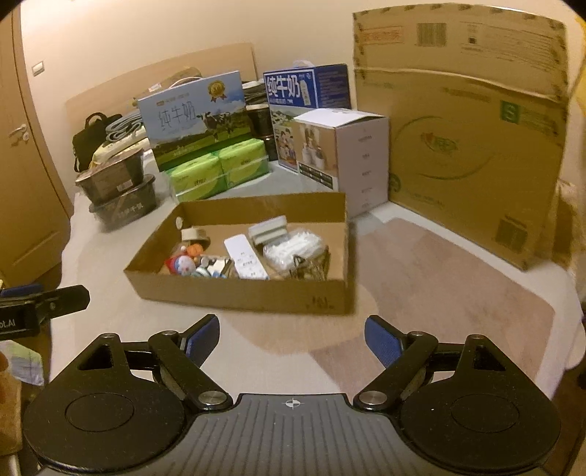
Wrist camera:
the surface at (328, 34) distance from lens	102.3 centimeters.
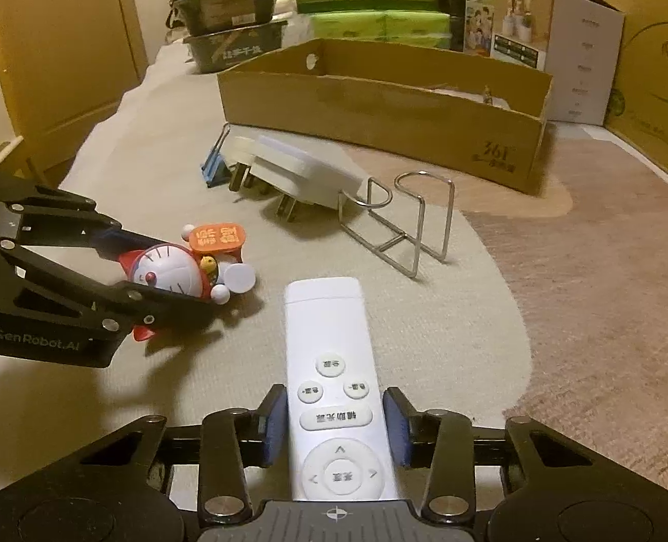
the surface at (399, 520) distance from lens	5.2 centimeters.
